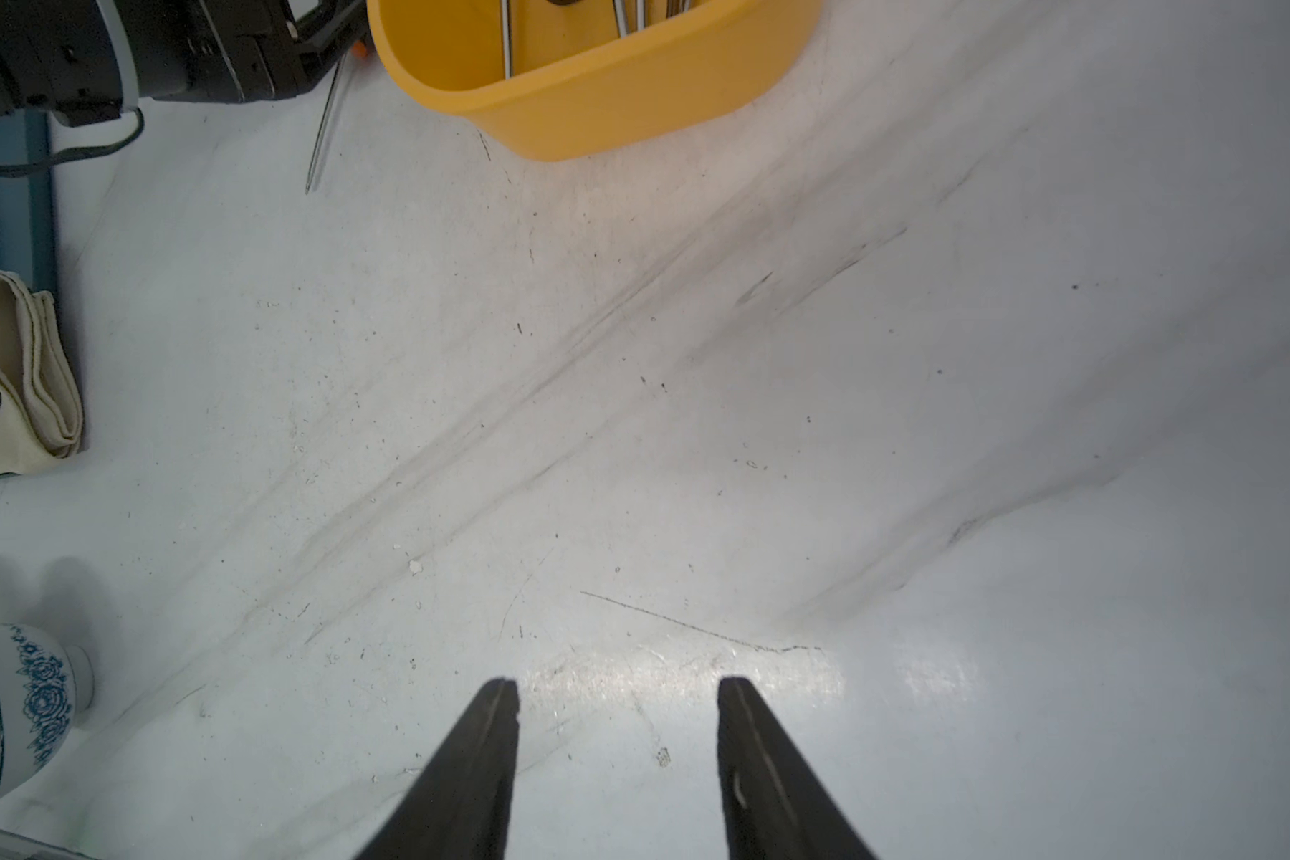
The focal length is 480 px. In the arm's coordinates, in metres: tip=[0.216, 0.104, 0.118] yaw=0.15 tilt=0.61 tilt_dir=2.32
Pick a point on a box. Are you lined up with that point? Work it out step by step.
Box: at (617, 96)
Spot straight below the gripper: (715, 576)
Offset right in the picture ≈ -0.024 m
Offset up in the picture ≈ 0.156 m
Picture right, in the arm's axes = (cos(yaw), sin(yaw)) = (cos(0.15), sin(0.15)) = (0.989, 0.149)
Picture up, in the arm's axes = (-sin(yaw), cos(yaw)) = (-0.149, 0.989)
Move = offset right · picture right + offset up · picture up = -0.024 · (0.989, 0.149) + 0.156 · (-0.149, 0.989) = (-0.047, 0.151) m
Goal = tip + move = (0.216, 0.104) + (-0.047, 0.151) = (0.169, 0.255) m
Distance to move = √((-0.047)² + 0.151²) = 0.158 m
Lined up (within 0.02 m)? 0.158 ≥ 0.02, so no
